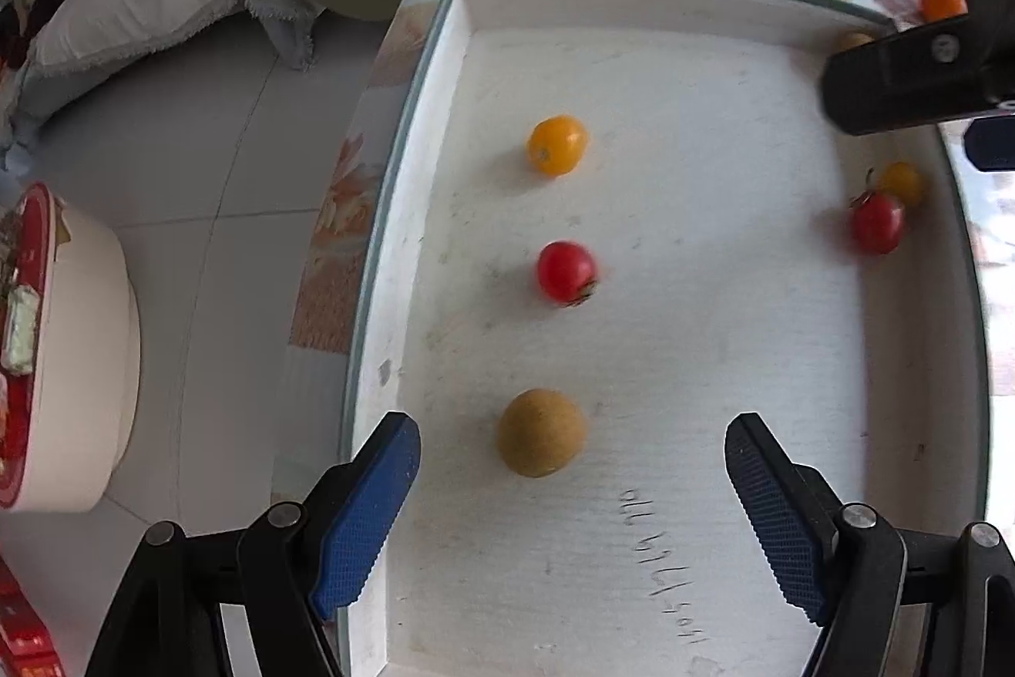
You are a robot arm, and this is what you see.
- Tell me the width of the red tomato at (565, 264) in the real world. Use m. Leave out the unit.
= 0.019
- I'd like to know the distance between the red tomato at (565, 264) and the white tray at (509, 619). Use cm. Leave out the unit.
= 12.2
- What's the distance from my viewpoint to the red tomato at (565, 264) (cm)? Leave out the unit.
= 14.8
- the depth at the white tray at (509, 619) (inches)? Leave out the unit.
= 5.2
